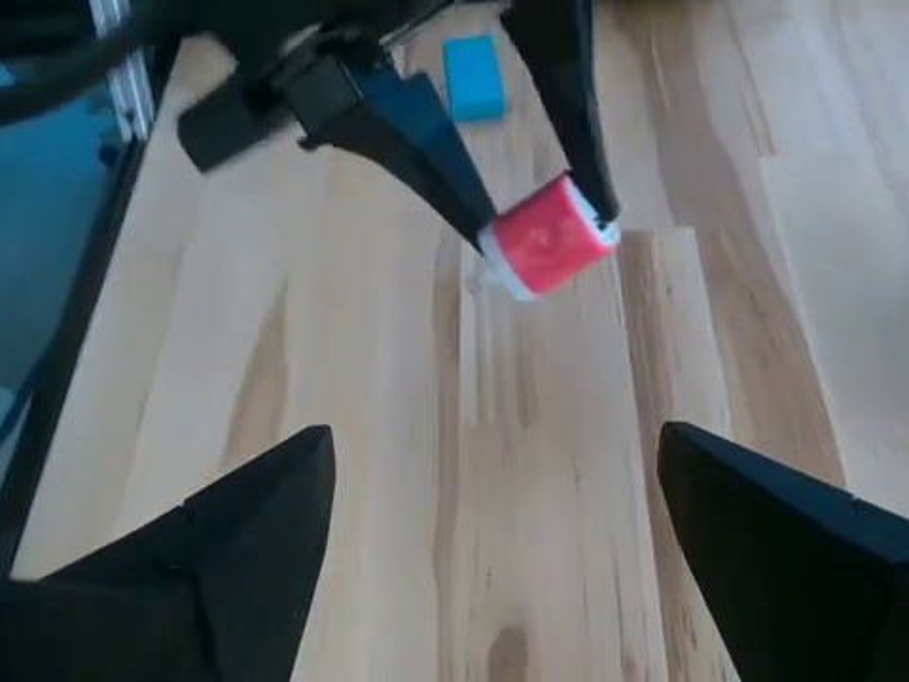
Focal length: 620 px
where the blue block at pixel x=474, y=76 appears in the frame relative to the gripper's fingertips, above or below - above
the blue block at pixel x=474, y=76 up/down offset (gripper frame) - up 80 mm
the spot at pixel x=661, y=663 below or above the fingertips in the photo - below
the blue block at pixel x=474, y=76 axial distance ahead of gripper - 348 mm
